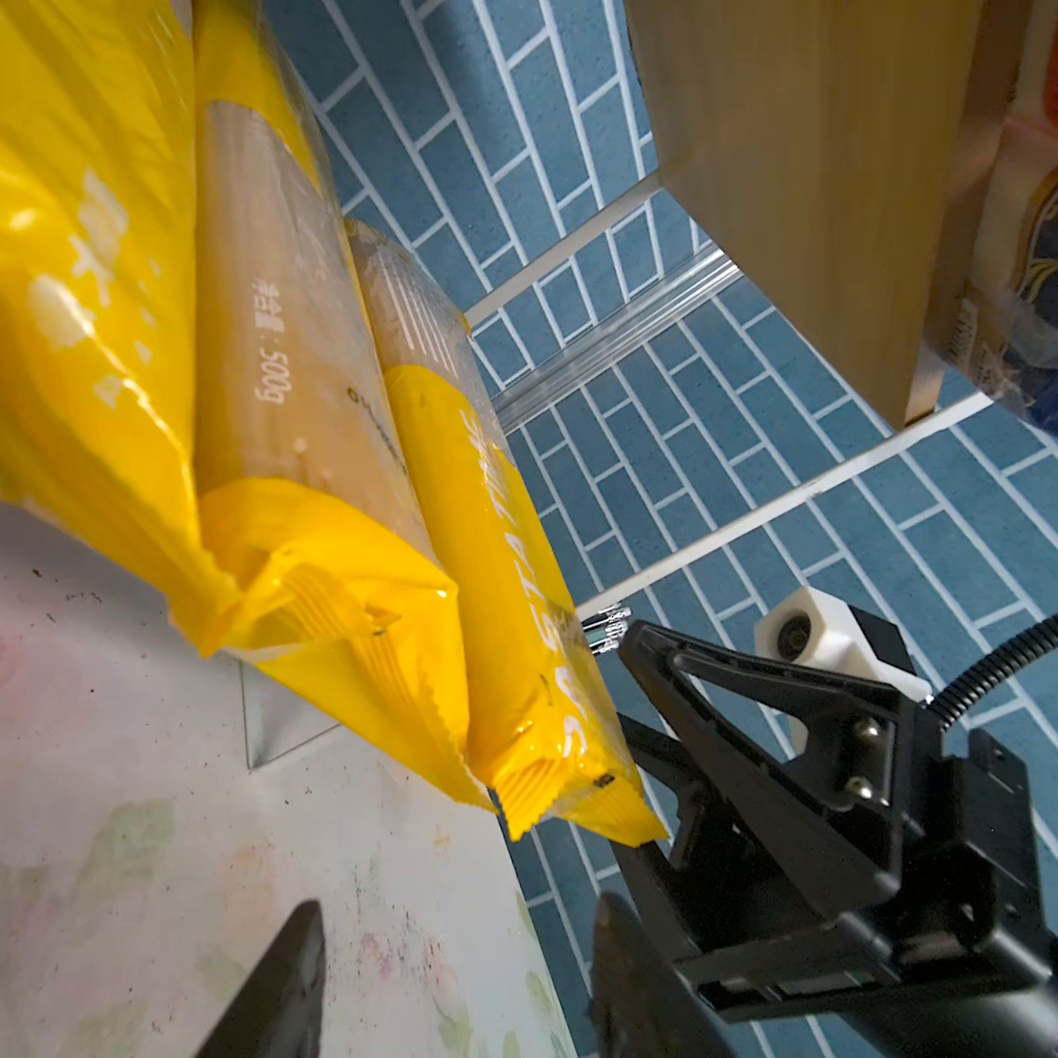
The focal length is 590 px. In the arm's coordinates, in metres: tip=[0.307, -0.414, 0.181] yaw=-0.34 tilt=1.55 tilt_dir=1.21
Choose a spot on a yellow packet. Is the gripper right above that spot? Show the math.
Yellow packet: pixel (545, 747)
Going straight down, the gripper lands: left of the image
Gap right in the image ≈ 0.002 m
Gap up in the image ≈ 0.027 m
Image right, in the arm's axes = (cos(yaw), sin(yaw)) = (cos(-0.34), sin(-0.34)) = (0.943, -0.333)
Image up, in the arm's axes = (-sin(yaw), cos(yaw)) = (0.333, 0.943)
Move = gap right * image right + gap up * image up = 0.002 * (0.943, -0.333) + 0.027 * (0.333, 0.943) = (0.011, 0.025) m
Target = tip + move = (0.307, -0.414) + (0.011, 0.025) = (0.318, -0.389) m
Length of the move = sqrt(0.011^2 + 0.025^2) = 0.027 m
Lined up (within 0.02 m)? 0.027 >= 0.02, so no
